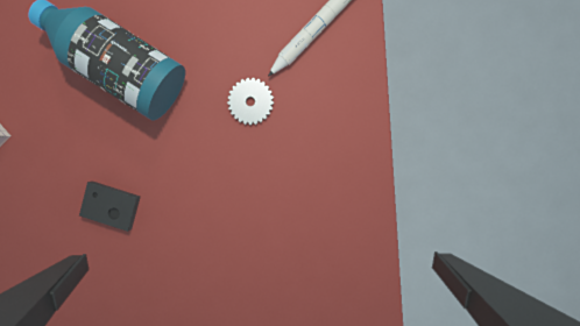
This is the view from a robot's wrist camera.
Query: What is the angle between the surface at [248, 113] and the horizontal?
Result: 0 degrees
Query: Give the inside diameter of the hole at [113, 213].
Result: 1.5 centimeters
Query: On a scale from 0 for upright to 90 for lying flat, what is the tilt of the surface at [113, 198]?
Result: 89 degrees
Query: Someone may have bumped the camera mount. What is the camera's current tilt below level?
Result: 87 degrees
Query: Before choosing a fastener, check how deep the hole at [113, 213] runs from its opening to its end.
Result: 0.6 centimeters
